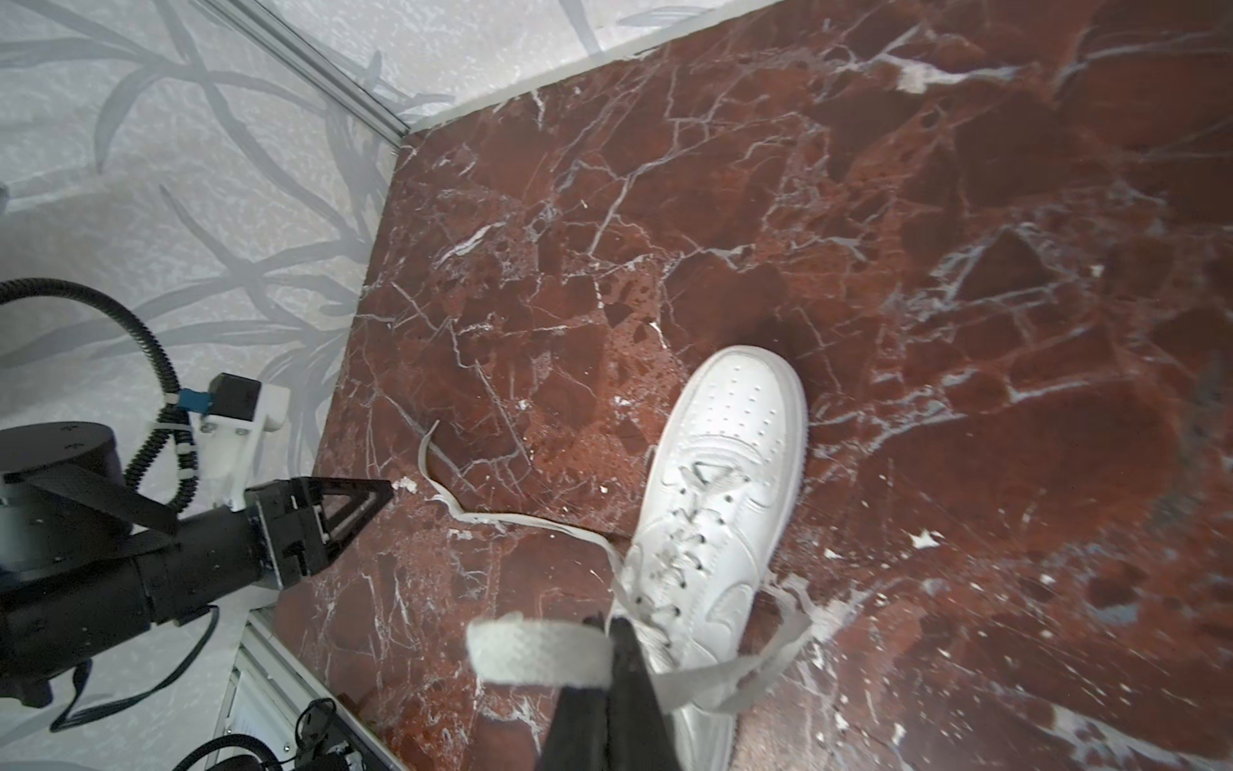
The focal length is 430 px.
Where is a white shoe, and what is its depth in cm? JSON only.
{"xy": [729, 456], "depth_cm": 25.1}
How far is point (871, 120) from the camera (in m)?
0.316
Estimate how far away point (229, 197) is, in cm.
57.2
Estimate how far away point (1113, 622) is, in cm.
21.0
